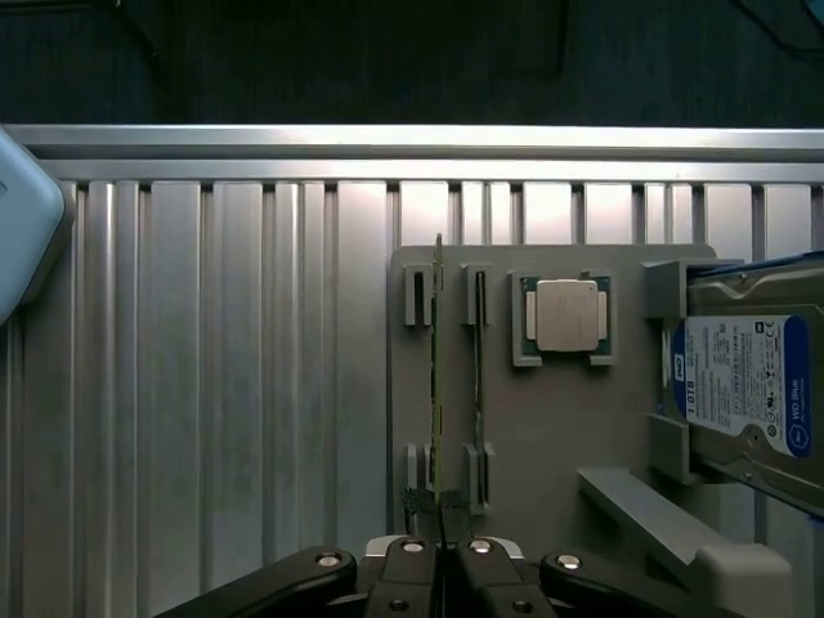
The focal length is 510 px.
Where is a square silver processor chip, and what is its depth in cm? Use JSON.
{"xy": [568, 321], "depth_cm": 30.3}
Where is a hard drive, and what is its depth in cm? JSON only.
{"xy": [744, 386], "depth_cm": 23.6}
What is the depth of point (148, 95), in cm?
115.0
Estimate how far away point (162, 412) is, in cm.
31.9
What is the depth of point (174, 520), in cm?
31.8
